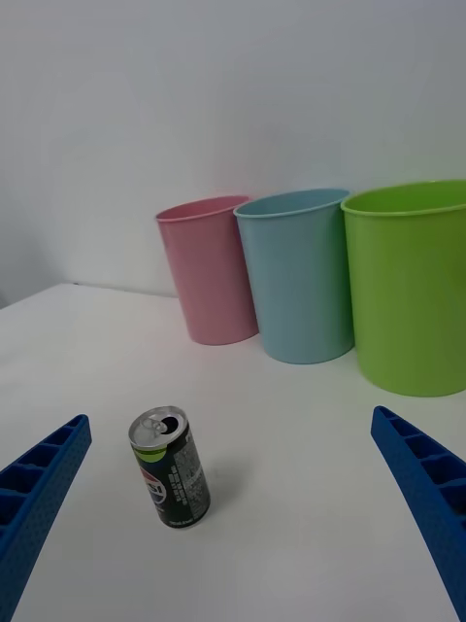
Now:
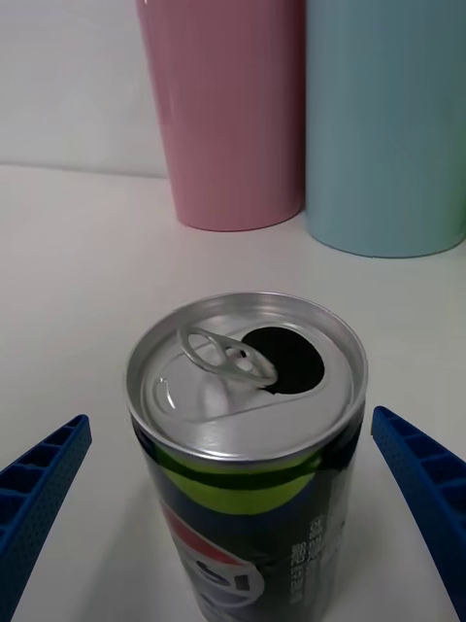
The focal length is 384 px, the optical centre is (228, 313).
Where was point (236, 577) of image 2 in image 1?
[157, 487]
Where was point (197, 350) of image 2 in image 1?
[145, 424]
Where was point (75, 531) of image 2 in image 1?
[117, 496]
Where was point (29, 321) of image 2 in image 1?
[100, 405]
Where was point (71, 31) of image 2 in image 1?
[128, 216]
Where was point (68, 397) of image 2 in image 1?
[117, 444]
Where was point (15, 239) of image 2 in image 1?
[92, 350]
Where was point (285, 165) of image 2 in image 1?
[246, 307]
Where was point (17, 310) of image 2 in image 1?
[94, 398]
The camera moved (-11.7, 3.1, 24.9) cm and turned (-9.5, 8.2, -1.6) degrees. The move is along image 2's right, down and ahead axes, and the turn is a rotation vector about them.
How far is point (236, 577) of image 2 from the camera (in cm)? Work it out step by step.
Match in image 1: (157, 487)
Lens distortion: small
Corrected for the turn = (157, 487) rotated by (9.5, -8.2, 1.6) degrees = (100, 417)
Parallax in y = 417 - 577 = -160 px
Pixels from centre = 417 - 313 = 104 px
Depth = (focal length · move down - pixels from centre · move ahead) / parallax = (384 · 3.1 - 104 · 24.9) / (-160) = (1190.4 - 2589.6) / (-160) = -1399.2 / (-160) = 8.7 cm
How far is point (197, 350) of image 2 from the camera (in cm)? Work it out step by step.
Match in image 1: (145, 424)
Lens distortion: small
Corrected for the turn = (145, 424) rotated by (9.5, -8.2, 1.6) degrees = (87, 358)
Parallax in x = 87 - 197 = -110 px
Pixels from centre = 87 - 228 = -141 px
Depth = (focal length · move right - pixels from centre · move ahead) / parallax = (384 · (-11.7) - (-141) · 24.9) / (-110) = (-4492.8 - (-3510.9)) / (-110) = -981.9 / (-110) = 8.9 cm
